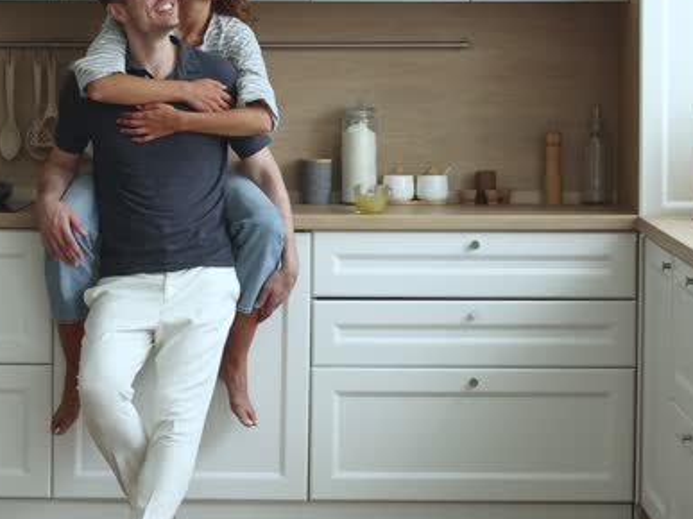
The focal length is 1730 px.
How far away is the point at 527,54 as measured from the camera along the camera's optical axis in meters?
4.79

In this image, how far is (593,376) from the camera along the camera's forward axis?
14.0ft

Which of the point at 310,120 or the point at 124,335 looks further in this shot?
the point at 310,120

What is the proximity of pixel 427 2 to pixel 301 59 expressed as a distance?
0.38 meters

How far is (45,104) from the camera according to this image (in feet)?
15.5

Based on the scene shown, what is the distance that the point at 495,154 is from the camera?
4817 millimetres

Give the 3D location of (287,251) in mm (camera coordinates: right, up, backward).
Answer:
(-141, 19, -4121)

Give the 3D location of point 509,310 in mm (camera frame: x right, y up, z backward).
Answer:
(395, -124, -4244)

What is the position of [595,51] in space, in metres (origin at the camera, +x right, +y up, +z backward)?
(0.68, 0.57, -4.79)

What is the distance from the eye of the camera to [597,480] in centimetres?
429

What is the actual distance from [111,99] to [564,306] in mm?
1211

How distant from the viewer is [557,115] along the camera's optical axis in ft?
15.8

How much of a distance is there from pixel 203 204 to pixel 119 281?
0.27m

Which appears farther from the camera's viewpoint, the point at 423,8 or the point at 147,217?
the point at 423,8

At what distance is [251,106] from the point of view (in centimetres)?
407

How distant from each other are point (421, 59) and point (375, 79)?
14cm

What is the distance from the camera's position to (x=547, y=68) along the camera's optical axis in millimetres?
4794

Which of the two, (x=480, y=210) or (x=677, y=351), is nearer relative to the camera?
(x=677, y=351)

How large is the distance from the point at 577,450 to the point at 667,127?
0.83 m

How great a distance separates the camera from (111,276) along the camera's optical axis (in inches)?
158

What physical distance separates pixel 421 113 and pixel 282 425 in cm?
105
